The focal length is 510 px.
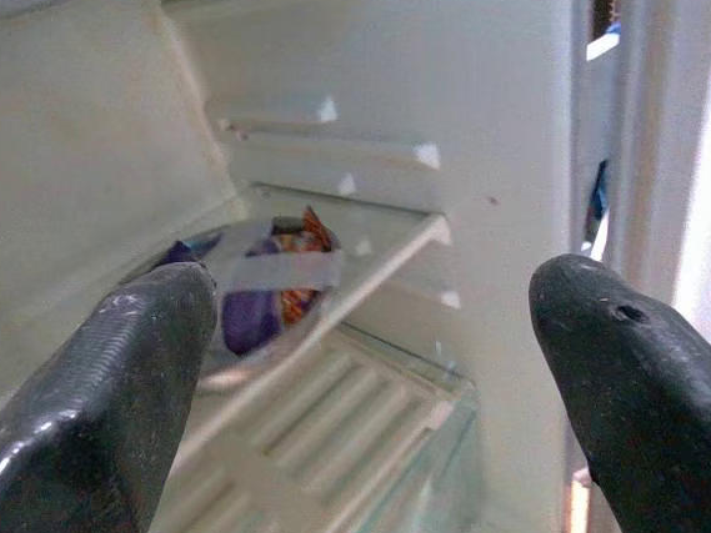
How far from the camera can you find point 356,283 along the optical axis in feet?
1.00

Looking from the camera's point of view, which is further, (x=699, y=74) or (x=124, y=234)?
(x=124, y=234)

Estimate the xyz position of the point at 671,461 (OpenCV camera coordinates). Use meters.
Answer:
(0.040, 0.025, 0.064)

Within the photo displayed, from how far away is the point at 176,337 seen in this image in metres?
0.08

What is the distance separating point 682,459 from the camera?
0.06 metres

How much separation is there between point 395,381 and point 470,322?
95mm

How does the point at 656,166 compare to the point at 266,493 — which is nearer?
the point at 656,166

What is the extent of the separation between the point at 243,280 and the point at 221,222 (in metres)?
0.24

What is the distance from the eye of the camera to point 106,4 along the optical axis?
0.39 meters

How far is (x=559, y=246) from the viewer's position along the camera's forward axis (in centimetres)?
32.1

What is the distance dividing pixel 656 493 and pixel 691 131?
8.97 inches

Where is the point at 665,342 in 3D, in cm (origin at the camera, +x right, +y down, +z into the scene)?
(4.1, 1.0, 6.7)

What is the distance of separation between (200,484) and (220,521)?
4.1cm

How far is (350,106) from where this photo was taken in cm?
35.9

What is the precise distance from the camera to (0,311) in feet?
1.27

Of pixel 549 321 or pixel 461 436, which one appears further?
pixel 461 436

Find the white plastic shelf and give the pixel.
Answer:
(354, 273)

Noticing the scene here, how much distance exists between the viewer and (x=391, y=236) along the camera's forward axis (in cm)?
39.2
